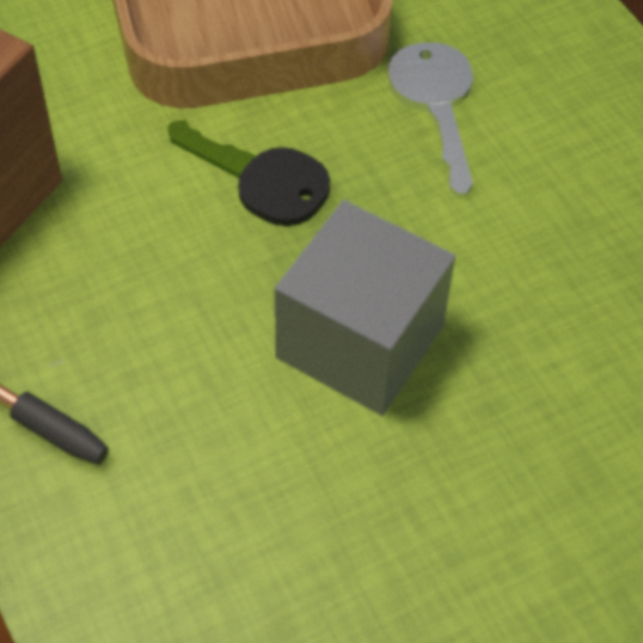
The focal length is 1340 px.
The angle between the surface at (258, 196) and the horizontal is 1 deg.
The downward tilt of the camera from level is 57 deg.
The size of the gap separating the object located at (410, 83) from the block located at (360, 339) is 3.9 cm.
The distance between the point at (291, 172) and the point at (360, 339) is 7.8 cm.
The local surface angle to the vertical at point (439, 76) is 90 deg.
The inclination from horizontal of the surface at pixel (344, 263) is 0 deg.
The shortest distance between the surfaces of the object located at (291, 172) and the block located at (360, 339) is 1.9 cm.
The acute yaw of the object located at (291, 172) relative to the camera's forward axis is 59 deg.
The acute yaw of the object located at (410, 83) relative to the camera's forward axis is 19 deg.
